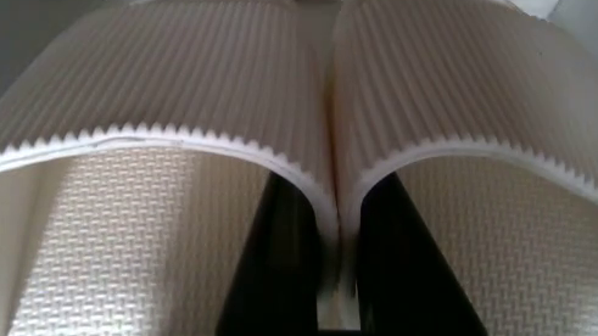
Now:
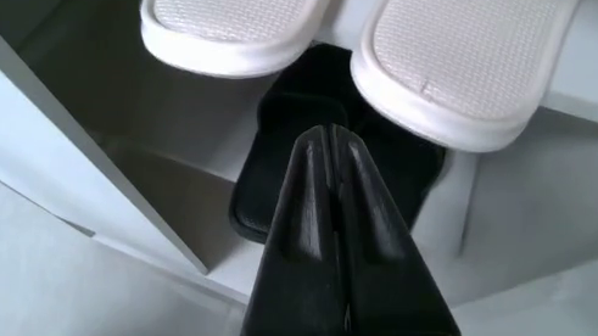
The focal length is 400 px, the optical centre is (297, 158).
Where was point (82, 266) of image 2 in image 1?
out of view
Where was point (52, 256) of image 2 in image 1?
out of view
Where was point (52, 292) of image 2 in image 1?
out of view
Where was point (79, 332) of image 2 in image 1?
out of view
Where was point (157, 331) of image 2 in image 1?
out of view
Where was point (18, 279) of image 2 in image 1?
out of view
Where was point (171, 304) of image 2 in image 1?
out of view
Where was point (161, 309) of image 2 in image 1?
out of view
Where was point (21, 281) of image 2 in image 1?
out of view
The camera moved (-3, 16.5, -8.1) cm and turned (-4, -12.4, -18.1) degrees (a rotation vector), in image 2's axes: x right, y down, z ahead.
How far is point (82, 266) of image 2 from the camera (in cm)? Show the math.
Match in image 1: out of view, so can't triangulate
Estimated depth ≈ 74.4 cm
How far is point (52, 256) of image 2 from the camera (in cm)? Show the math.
Match in image 1: out of view, so can't triangulate
Estimated depth ≈ 75.8 cm
